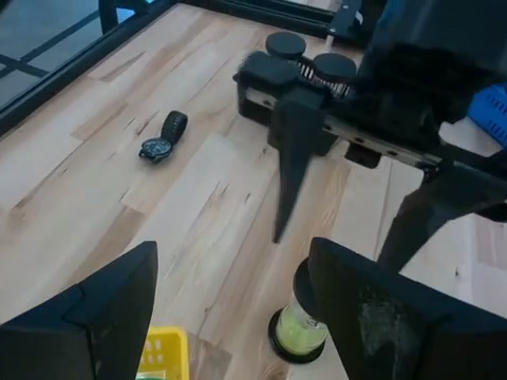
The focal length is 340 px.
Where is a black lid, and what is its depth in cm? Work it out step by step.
Position in the image: (284, 43)
Endpoints: (266, 39), (305, 51)
Size in the image = √((305 − 266)² + (51 − 39)²) = 41 px
Real size ≈ 4.6 cm
Depth = focal length × real size ÷ size in the image = 340 × 4.6 ÷ 41 = 38.1 cm
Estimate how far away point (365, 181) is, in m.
0.40
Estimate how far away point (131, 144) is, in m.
0.42
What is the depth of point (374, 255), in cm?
33.6
